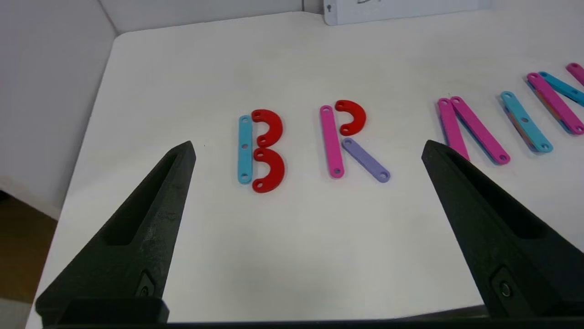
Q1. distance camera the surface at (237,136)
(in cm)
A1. The depth is 45 cm.

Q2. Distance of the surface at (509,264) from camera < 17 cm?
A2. yep

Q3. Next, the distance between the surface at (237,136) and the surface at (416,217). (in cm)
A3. Around 28 cm.

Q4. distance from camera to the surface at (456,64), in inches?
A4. I'd say 20 in.

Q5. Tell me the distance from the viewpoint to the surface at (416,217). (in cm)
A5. Roughly 37 cm from the viewpoint.

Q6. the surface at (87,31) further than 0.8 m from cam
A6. nope

